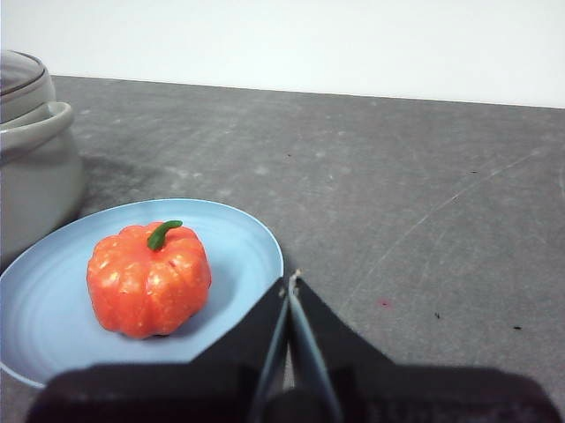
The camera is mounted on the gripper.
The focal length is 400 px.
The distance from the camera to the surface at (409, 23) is 65.8 centimetres.
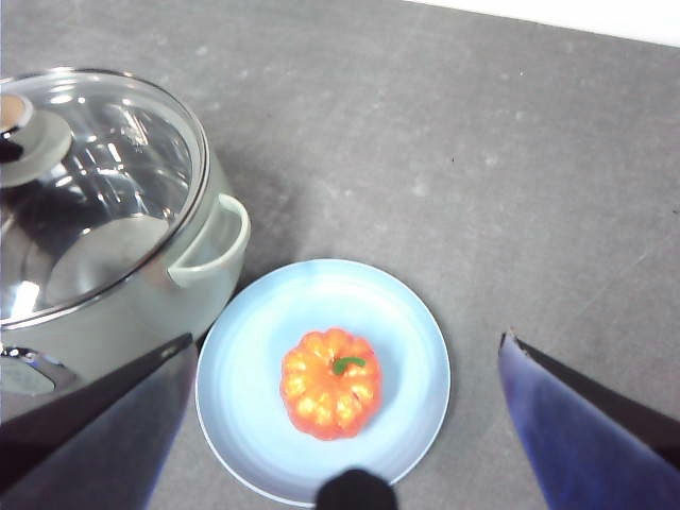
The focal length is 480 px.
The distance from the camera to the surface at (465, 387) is 39.3 centimetres.
